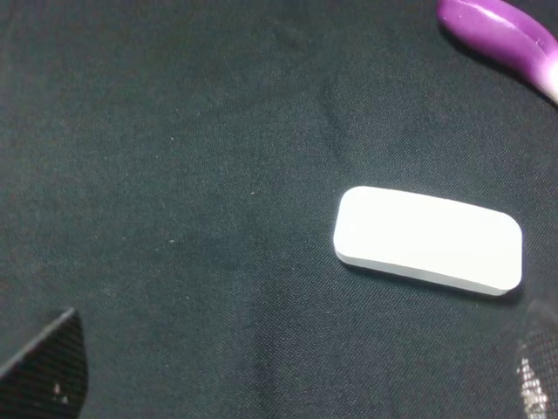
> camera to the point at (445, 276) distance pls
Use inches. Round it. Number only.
15
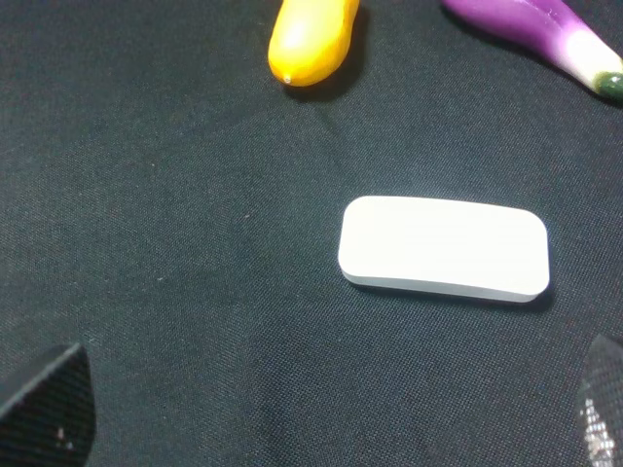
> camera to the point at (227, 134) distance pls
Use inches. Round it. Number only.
18
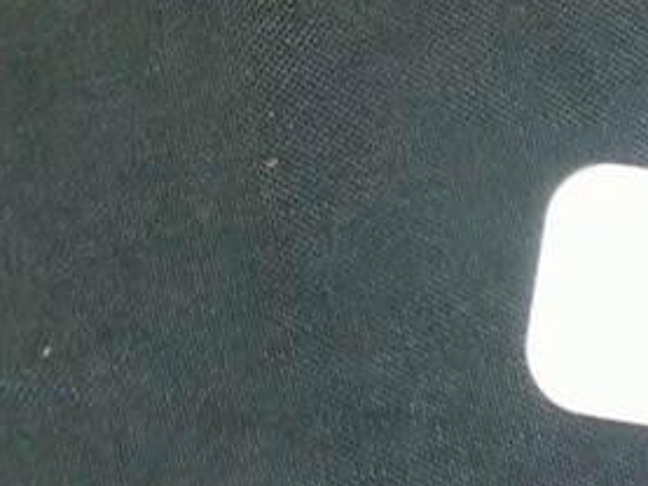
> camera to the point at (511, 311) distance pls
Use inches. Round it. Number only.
13
